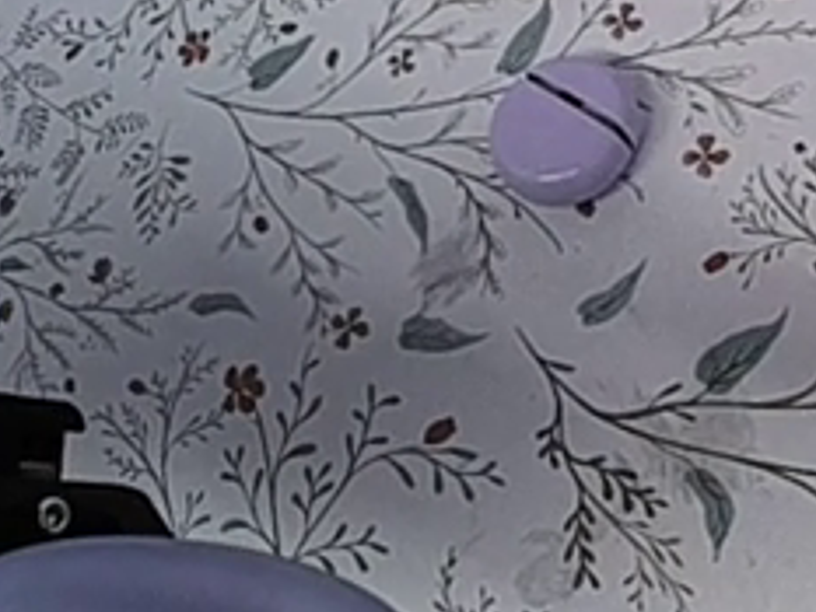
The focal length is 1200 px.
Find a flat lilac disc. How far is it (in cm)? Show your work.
Location: (572, 131)
Edge pixels: (502, 177), (642, 84)
Apparent span = √((642 − 502)² + (177 − 84)²) = 168 px
Physical span ≈ 5.4 cm
Depth = focal length × physical span ÷ apparent span = 1200 × 5.4 ÷ 168 = 38.6 cm
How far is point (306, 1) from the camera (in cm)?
48.2
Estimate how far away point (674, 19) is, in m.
0.379
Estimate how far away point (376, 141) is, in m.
0.431
